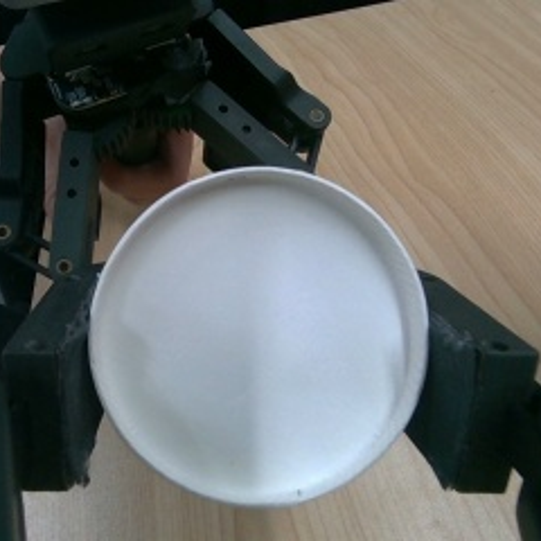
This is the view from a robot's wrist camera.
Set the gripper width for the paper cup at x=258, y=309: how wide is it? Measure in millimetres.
About 54 mm
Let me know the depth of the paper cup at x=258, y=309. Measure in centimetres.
About 8.1 cm
